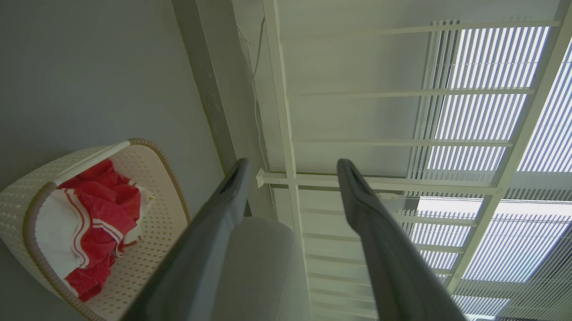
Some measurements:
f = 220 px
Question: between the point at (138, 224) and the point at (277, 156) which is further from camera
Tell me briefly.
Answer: Farther: the point at (277, 156)

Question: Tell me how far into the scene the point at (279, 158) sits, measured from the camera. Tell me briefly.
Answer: 1166 mm or so.

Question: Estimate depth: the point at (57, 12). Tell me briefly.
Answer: 330 mm from the camera.

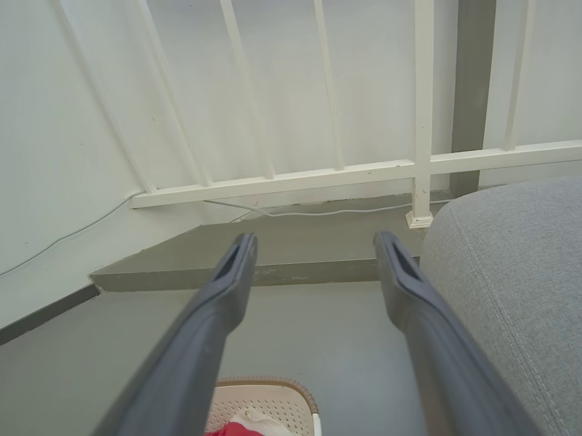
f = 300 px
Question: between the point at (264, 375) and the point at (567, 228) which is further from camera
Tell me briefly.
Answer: Farther: the point at (264, 375)

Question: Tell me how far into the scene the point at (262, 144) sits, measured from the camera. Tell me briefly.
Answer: 757 mm or so.

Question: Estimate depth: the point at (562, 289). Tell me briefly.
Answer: 231 mm from the camera.

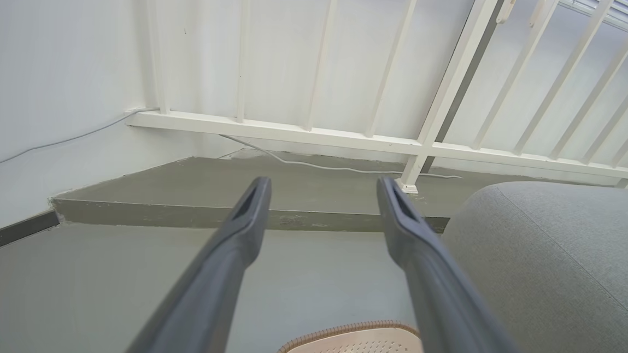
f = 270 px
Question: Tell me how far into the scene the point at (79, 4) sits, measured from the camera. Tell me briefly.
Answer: 468 mm or so.

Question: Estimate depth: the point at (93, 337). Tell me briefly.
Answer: 454 mm from the camera.

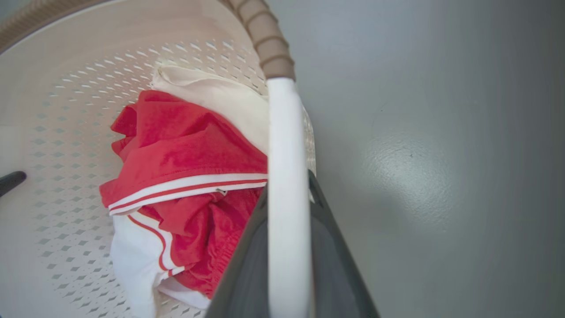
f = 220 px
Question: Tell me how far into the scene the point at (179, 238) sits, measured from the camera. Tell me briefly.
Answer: 171 mm or so.

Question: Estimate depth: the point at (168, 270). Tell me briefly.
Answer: 171 mm from the camera.

